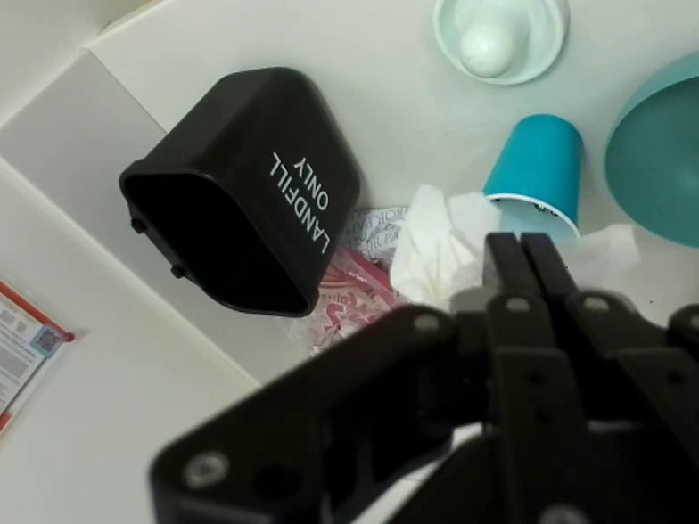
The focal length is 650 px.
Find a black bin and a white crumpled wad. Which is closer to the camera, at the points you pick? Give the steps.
Black bin: pixel (276, 142), depth ≈ 56.5 cm
White crumpled wad: pixel (437, 248), depth ≈ 18.3 cm
Depths: 18.3 < 56.5
Answer: white crumpled wad
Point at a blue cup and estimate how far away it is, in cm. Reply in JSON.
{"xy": [539, 163], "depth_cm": 49.5}
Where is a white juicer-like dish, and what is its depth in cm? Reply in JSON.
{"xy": [504, 17], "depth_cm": 46.5}
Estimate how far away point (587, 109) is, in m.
0.535
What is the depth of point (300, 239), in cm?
58.5
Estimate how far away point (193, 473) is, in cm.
8.4
